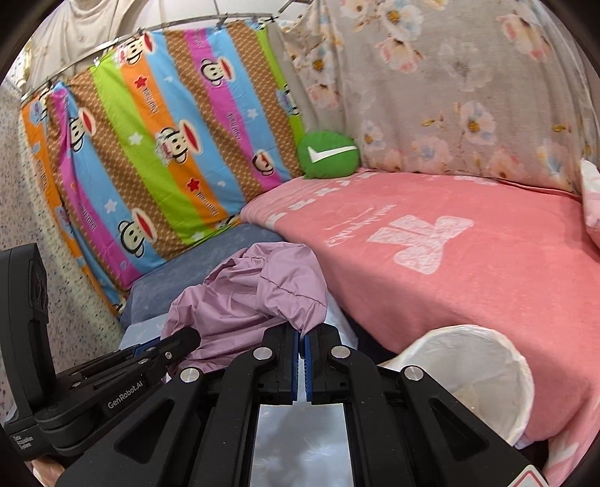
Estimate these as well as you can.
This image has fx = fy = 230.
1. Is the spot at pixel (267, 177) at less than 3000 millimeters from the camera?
yes
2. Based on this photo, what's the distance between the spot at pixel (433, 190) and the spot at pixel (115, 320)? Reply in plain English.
I'd say 1465 millimeters.
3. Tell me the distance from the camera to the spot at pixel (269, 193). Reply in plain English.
The depth is 1207 millimeters.
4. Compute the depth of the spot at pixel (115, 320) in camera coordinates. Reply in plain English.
801 millimeters, roughly.
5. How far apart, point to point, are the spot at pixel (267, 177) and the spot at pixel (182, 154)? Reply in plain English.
Best guess: 481 millimeters.
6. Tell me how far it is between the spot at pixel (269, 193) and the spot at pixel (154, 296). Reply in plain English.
Straight line: 772 millimeters.
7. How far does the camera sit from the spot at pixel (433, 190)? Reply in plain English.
It's 729 millimeters away.
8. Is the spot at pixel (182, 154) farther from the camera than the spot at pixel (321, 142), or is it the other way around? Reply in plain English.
The spot at pixel (321, 142) is farther.
